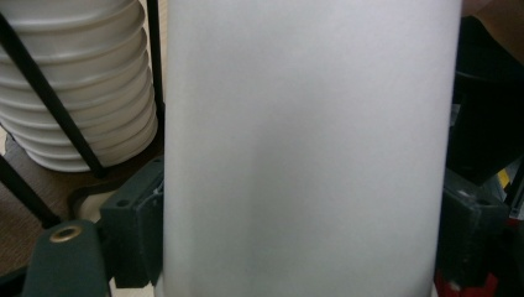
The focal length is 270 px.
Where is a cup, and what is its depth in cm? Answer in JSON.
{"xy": [309, 149], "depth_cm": 5.2}
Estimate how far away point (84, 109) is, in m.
0.141
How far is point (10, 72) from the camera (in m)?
0.116
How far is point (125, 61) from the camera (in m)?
0.143
